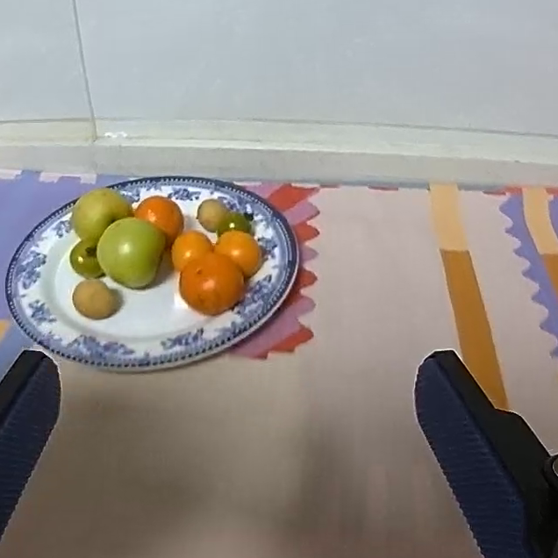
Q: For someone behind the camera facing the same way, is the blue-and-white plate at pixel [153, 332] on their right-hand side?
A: no
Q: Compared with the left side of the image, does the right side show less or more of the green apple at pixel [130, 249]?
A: less
